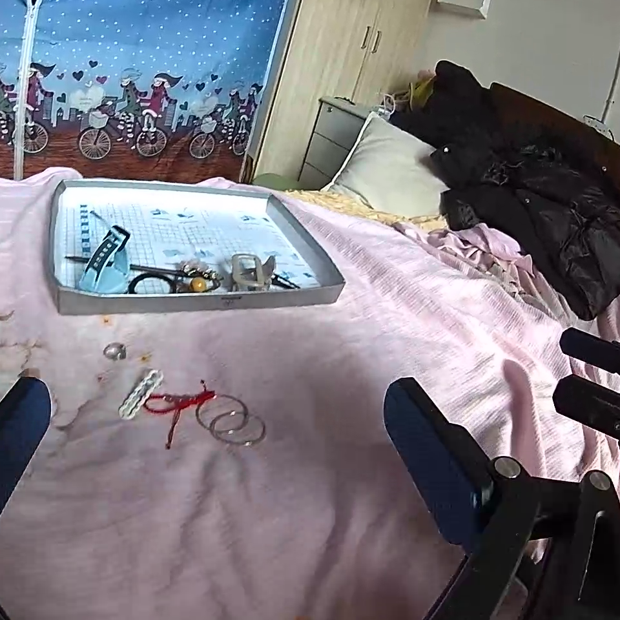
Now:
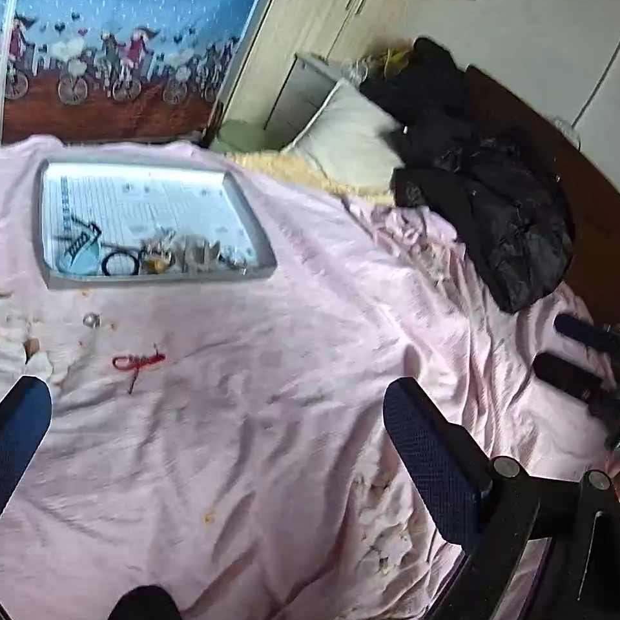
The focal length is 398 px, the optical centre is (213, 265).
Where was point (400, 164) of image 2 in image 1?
[446, 187]
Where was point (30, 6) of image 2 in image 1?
[46, 53]
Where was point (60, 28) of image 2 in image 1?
[78, 76]
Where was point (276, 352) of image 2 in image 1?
[358, 387]
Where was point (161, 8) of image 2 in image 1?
[180, 52]
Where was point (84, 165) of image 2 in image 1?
[108, 189]
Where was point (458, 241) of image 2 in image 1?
[523, 253]
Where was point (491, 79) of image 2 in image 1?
[516, 92]
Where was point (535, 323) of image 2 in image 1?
[616, 324]
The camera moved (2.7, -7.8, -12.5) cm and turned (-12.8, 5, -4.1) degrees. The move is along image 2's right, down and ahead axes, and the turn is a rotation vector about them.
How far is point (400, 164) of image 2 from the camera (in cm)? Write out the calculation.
In image 1: (446, 187)
Lens distortion: too large to triangulate
Depth by eye ≈ 103.9 cm
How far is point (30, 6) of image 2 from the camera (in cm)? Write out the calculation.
In image 1: (46, 53)
Lens distortion: too large to triangulate
Depth by eye ≈ 81.9 cm
